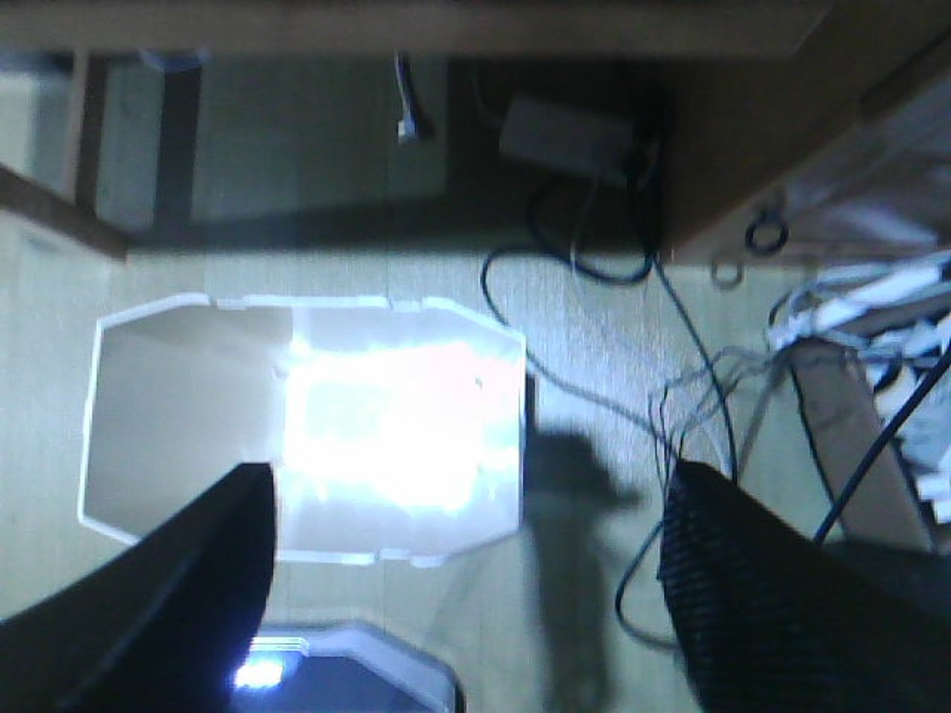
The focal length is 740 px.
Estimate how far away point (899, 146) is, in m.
0.52
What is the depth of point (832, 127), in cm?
55.6
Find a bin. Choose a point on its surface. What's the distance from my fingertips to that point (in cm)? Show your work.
Where the fingertips would meet: pixel (480, 515), depth: about 12.0 cm
Bin: pixel (305, 431), depth: about 85.1 cm
Forward = object depth - fingertip depth = 85.1 - 12.0 = 73.1 cm
Right of the fingertips: about -20.1 cm
Down from the fingertips: about 8.5 cm
Total distance = sqrt(forward^2 + right^2 + down^2) = sqrt(73.1^2 + (-20.1)^2 + 8.5^2) = 76.3 cm
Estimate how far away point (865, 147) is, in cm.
53.8
